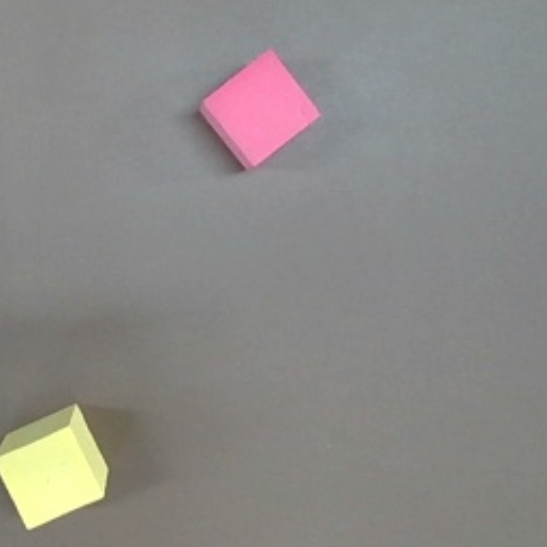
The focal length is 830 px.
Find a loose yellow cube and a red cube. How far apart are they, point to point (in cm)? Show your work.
Loose yellow cube: at (50, 469), depth ~ 59.9 cm
Red cube: at (261, 110), depth ~ 57.5 cm
Gap in the image plane ~ 29.6 cm
Depth gap = 59.9 - 57.5 = 2.4 cm
Distance = sqrt(gap in the image plane**2 + depth gap**2) = sqrt(29.6**2 + 2.4**2) = 29.7 cm
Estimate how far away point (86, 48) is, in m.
0.624
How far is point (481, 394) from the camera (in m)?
0.650
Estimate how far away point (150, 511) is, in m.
0.662
